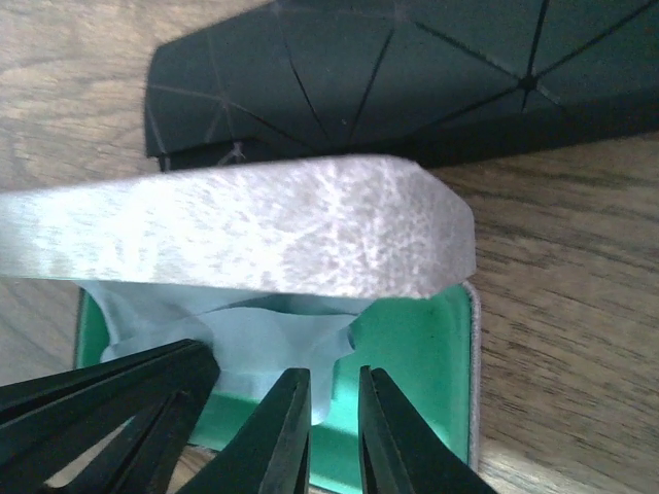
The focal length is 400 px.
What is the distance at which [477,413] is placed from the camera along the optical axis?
11.6 cm

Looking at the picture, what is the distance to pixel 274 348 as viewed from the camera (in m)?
0.132

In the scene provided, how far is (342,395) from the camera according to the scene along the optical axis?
0.432ft

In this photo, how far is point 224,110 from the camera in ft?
0.394

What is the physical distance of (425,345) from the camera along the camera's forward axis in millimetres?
122

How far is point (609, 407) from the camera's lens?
0.103 meters

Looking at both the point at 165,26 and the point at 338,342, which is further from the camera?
the point at 165,26

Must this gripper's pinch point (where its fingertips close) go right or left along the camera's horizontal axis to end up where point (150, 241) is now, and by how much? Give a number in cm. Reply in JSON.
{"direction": "left", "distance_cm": 2.8}

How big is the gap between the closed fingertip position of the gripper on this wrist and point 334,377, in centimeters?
3.9

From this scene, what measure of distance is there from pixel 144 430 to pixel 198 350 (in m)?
0.031

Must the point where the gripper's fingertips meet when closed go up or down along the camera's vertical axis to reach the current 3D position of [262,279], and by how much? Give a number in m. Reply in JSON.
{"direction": "up", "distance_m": 0.030}

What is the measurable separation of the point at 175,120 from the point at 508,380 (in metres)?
0.128

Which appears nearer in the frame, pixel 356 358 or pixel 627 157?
pixel 627 157

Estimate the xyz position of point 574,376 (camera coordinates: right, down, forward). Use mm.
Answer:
(66, 35, 106)

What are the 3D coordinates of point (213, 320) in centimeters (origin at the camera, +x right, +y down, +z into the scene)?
(-4.1, 2.6, 14.4)

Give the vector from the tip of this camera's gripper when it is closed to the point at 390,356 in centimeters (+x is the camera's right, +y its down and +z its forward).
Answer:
(1.8, 0.0, 3.1)

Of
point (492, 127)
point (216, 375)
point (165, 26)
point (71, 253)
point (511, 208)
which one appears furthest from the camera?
point (165, 26)

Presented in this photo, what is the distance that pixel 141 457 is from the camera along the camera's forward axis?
127mm

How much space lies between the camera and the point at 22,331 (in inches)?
8.50

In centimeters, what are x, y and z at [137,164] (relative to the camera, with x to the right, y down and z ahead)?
(-8.9, -3.9, 18.7)

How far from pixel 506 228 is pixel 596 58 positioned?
49 mm

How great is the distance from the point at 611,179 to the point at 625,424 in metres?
0.063

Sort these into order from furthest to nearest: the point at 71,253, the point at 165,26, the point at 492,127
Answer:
the point at 165,26, the point at 492,127, the point at 71,253

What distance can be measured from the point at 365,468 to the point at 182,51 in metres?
0.134

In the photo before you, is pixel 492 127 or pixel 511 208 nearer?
pixel 492 127

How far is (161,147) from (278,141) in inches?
1.73

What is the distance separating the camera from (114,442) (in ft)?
0.440
